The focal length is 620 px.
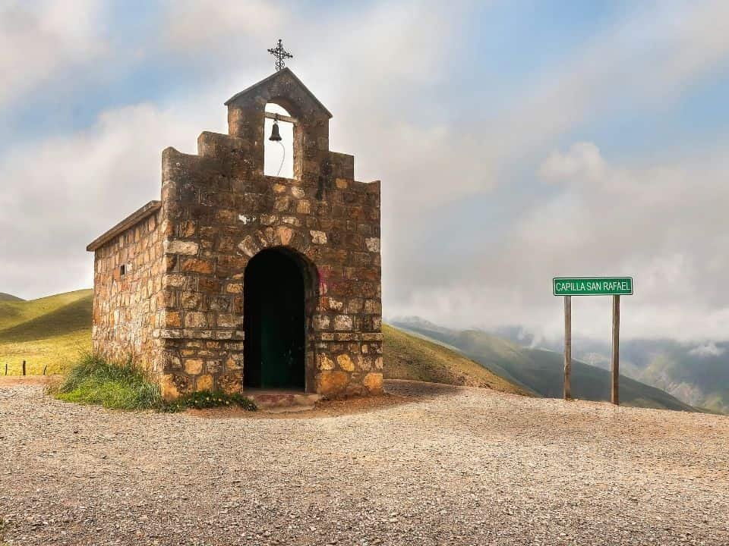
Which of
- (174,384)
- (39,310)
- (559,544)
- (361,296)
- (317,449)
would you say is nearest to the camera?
(559,544)

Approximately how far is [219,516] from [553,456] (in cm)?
388

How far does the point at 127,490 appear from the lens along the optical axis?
4.77m

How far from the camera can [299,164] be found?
11119 millimetres

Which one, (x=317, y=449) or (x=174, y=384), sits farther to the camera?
(x=174, y=384)

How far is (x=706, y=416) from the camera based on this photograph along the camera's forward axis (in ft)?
34.0

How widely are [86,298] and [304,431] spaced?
3975 cm

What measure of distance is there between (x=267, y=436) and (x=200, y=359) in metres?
2.88

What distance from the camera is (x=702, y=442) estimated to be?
7.76 m

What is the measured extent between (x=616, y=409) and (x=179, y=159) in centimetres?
840

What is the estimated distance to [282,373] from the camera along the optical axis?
1246 cm

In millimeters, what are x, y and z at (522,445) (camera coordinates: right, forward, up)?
(1824, 7154, -1991)

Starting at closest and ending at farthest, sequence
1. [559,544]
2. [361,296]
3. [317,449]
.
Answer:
[559,544], [317,449], [361,296]

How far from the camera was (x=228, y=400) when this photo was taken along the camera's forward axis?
9841 mm

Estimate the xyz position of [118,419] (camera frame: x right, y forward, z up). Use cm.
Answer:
(-334, 840, -199)

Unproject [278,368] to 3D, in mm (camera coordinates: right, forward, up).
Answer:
(-1732, 12437, -1928)

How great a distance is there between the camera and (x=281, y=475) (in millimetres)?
5387

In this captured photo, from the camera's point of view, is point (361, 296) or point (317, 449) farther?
point (361, 296)

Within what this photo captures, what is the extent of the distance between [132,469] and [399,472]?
240 centimetres

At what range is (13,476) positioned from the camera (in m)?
5.13

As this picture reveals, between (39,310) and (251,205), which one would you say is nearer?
(251,205)

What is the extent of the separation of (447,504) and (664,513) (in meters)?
1.60

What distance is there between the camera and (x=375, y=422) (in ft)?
28.1
